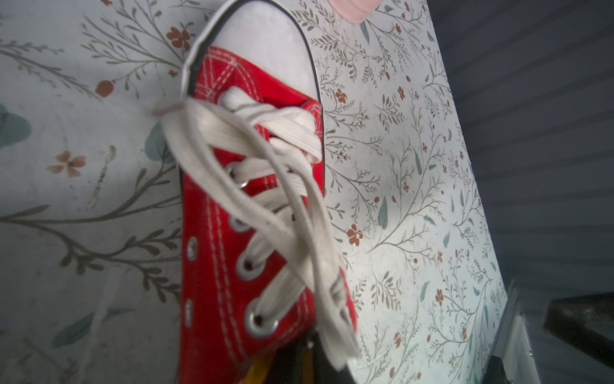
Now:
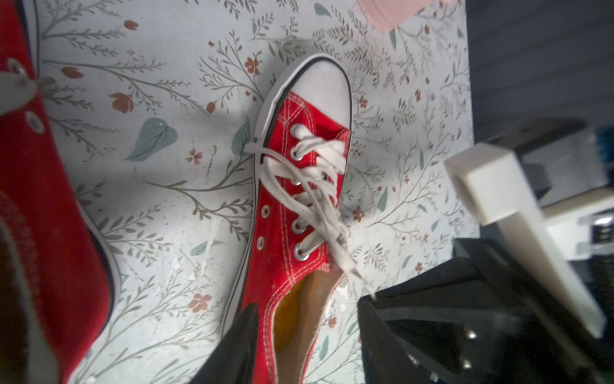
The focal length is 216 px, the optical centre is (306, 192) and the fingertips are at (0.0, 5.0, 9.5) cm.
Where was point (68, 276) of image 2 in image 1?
out of view
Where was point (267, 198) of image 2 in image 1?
[194, 222]
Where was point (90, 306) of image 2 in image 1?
out of view
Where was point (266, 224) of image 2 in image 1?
[193, 273]
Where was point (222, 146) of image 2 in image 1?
[127, 146]
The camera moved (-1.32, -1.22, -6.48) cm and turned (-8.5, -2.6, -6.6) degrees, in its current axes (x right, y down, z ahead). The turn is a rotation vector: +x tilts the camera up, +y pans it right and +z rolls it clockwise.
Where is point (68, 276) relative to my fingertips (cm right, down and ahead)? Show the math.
Match in image 1: out of view, so can't triangulate
Depth ≈ 8.3 cm
Right of the camera ≈ -9.2 cm
Down from the camera ≈ 3.0 cm
Offset = (right, down, depth) - fingertips = (-9.2, 3.0, 8.3) - (0.0, 5.0, 9.5) = (-9.2, -2.0, -1.2) cm
Between the fingers? no
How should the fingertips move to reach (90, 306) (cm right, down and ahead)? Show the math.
Match in image 1: out of view, so can't triangulate
Depth ≈ 9.2 cm
Right of the camera ≈ -9.2 cm
Down from the camera ≈ 4.6 cm
Offset = (right, down, depth) - fingertips = (-9.2, 4.6, 9.2) - (0.0, 5.0, 9.5) = (-9.2, -0.4, -0.3) cm
Between the fingers? no
